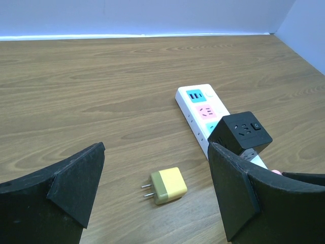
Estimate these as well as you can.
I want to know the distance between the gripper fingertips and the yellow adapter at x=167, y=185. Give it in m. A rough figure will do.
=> 0.14 meters.
